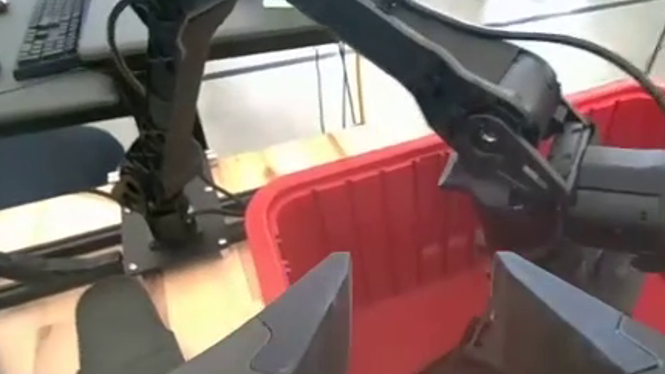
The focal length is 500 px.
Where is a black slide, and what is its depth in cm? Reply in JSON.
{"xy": [129, 346], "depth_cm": 48.2}
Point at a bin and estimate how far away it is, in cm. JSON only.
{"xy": [362, 204], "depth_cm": 46.9}
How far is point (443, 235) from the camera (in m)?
0.541
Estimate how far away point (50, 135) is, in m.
0.878
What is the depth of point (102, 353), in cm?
47.8
